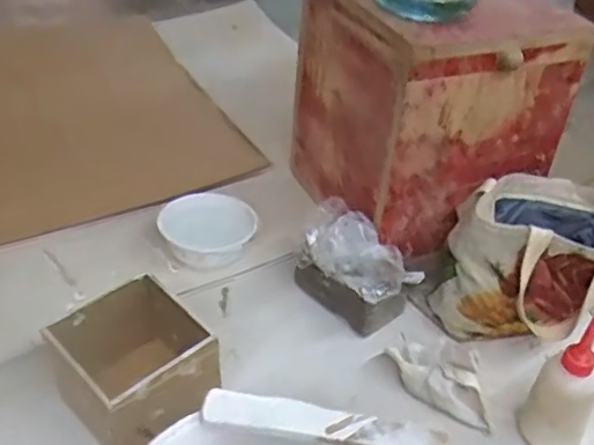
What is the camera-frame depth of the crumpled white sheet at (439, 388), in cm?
73.5
